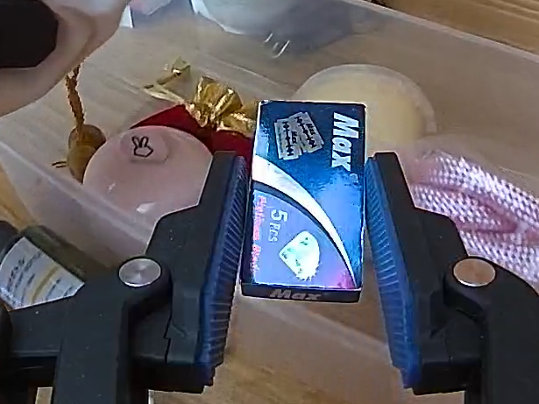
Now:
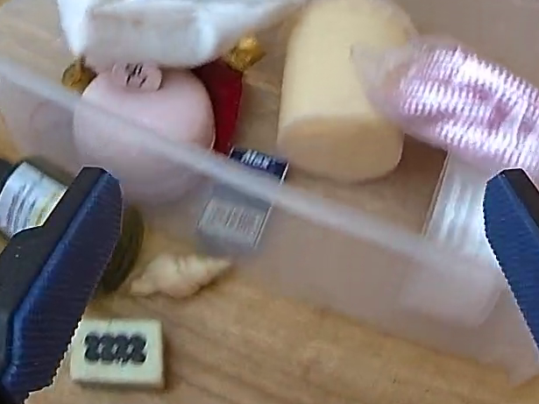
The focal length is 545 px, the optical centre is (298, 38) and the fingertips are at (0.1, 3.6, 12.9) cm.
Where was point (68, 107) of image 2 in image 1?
[69, 181]
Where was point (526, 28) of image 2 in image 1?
out of view
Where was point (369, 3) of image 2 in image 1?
[381, 79]
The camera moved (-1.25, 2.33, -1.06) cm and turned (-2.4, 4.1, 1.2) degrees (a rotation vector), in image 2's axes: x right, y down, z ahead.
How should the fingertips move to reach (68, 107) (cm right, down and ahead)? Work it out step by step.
Same point in image 1: (69, 181)
Lens distortion: too large to triangulate
Depth ≈ 18.0 cm
Right of the camera ≈ -8.1 cm
Down from the camera ≈ 2.4 cm
From the fingertips = (right, down, depth) - fingertips = (-8.1, 2.4, 18.0) - (0.1, 3.6, 12.9) = (-8.2, -1.2, 5.1) cm
Is that point where the fingertips would close? no
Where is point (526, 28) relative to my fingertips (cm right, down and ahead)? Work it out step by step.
Same point in image 1: out of view, so can't triangulate
Depth ≈ 26.4 cm
Right of the camera ≈ 11.8 cm
Down from the camera ≈ -0.5 cm
From the fingertips = (right, down, depth) - fingertips = (11.8, -0.5, 26.4) - (0.1, 3.6, 12.9) = (11.7, -4.1, 13.5) cm
Is that point where the fingertips would close? no
